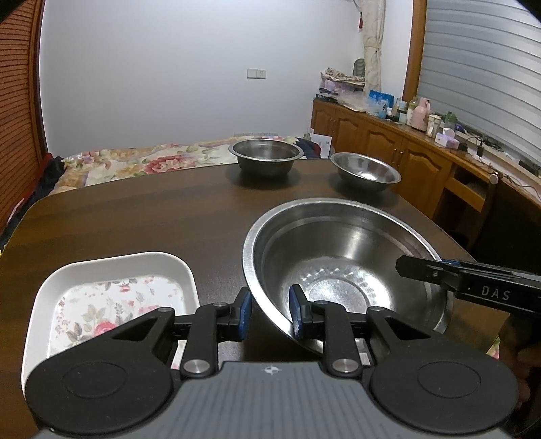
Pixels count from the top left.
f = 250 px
lens-to-spot at pixel column 420, row 92 distance: 150.4 cm
dist the spot at pixel column 338, row 339 to the spot at pixel column 335, row 329: 0.7 cm
larger camera distance the spot at pixel column 335, row 329 or the spot at pixel column 318, row 407: The spot at pixel column 335, row 329
